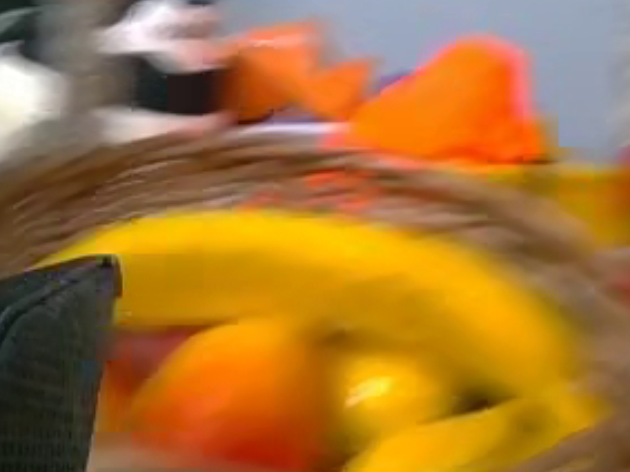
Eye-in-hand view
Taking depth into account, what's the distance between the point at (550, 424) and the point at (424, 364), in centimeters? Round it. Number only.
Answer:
5
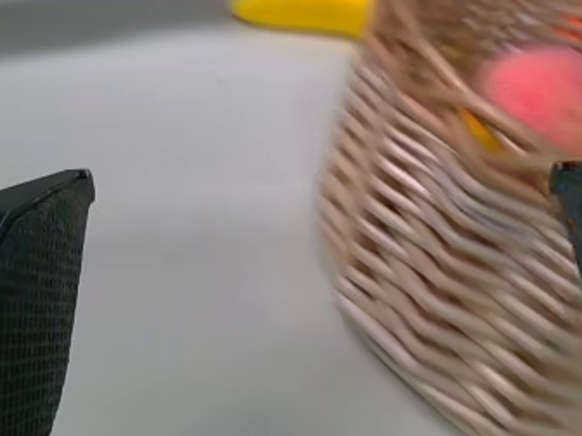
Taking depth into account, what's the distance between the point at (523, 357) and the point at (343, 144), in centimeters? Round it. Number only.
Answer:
9
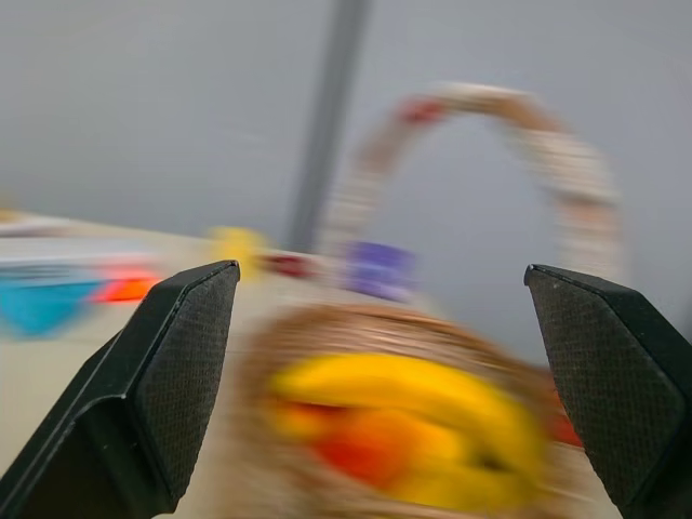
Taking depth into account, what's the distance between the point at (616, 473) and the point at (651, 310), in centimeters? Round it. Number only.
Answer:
3
